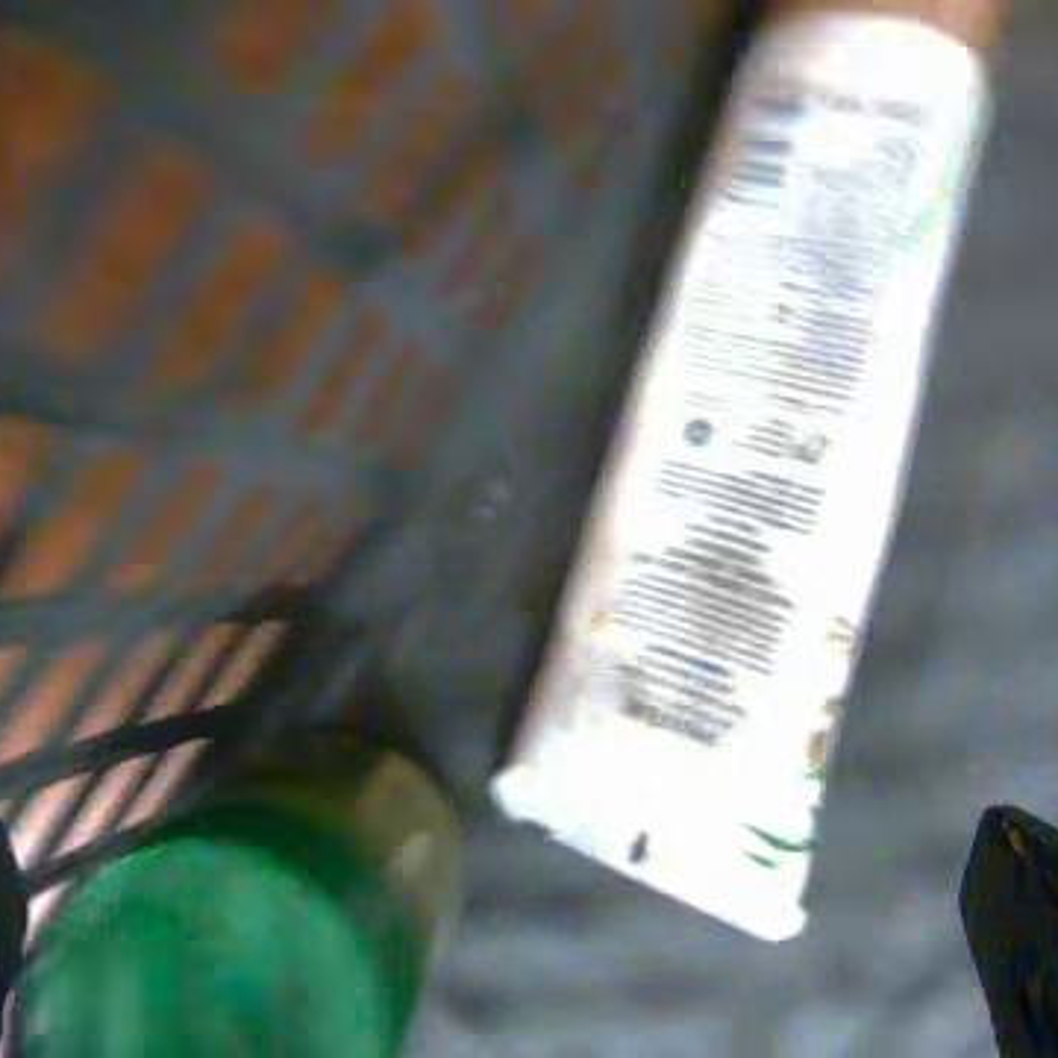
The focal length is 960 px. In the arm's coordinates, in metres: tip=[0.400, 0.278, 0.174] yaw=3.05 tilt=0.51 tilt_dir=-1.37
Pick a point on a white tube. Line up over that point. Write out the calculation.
White tube: pixel (747, 471)
Where the gripper would land: (583, 698)
Gap right in the picture ≈ 0.036 m
Gap up in the picture ≈ 0.050 m
Picture right, in the arm's axes = (cos(yaw), sin(yaw)) = (cos(3.05), sin(3.05)) = (-0.996, 0.091)
Picture up, in the arm's axes = (-sin(yaw), cos(yaw)) = (-0.091, -0.996)
Move = gap right × picture right + gap up × picture up = 0.036 × (-0.996, 0.091) + 0.050 × (-0.091, -0.996) = (-0.040, -0.047) m
New position = tip + move = (0.400, 0.278) + (-0.040, -0.047) = (0.360, 0.231) m
Length of the move = √((-0.040)² + (-0.047)²) = 0.062 m
Lined up before moving (within 0.02 m)? 0.062 ≥ 0.02, so no
